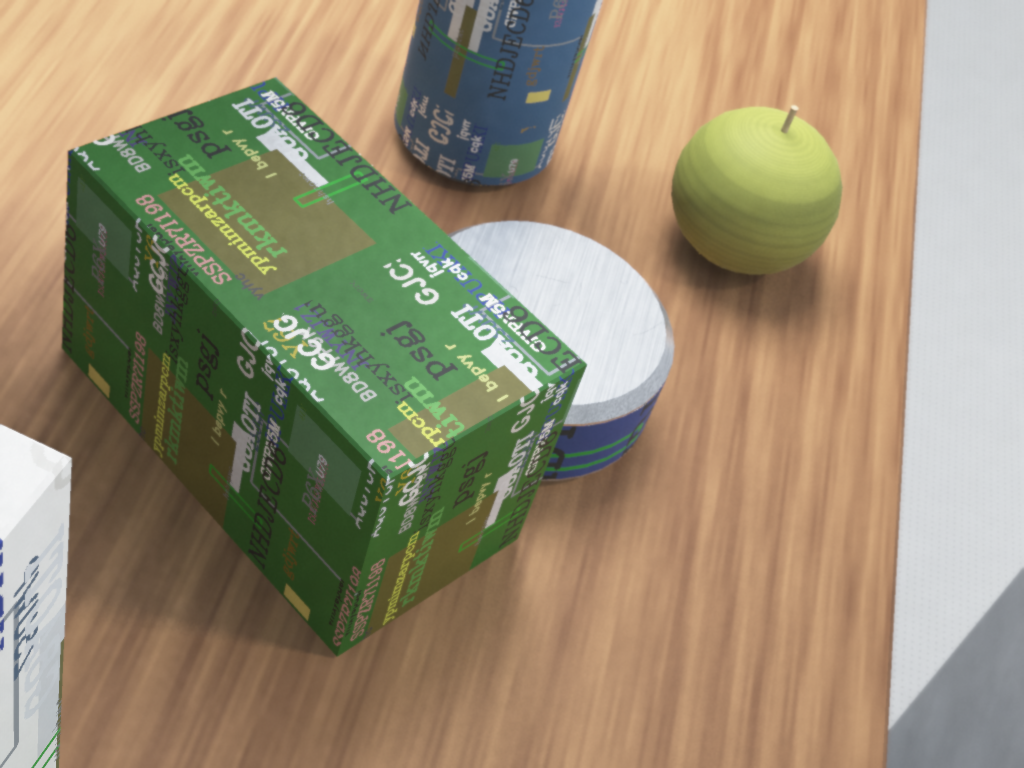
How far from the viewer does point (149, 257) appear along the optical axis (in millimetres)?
395

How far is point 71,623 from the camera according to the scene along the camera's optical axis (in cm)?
40.0

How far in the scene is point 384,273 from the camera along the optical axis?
0.399 metres

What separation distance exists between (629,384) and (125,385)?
14.6 centimetres

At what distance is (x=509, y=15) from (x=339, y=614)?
206mm

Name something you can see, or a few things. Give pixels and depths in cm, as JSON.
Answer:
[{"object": "box", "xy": [308, 354], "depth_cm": 37.5}]

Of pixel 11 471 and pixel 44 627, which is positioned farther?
pixel 44 627

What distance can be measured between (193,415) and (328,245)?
0.196ft

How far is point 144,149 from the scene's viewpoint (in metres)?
0.409

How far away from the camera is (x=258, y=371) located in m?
0.378

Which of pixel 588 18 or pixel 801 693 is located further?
pixel 588 18

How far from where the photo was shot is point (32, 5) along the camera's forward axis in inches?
22.17

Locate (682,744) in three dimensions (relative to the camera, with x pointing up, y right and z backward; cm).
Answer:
(-9.8, 4.6, -41.9)

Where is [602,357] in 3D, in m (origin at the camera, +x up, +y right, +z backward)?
(0.008, 0.027, -0.460)

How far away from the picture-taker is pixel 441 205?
543 mm

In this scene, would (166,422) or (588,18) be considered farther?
(588,18)

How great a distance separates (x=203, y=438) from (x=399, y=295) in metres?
0.069

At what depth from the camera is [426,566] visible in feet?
1.353
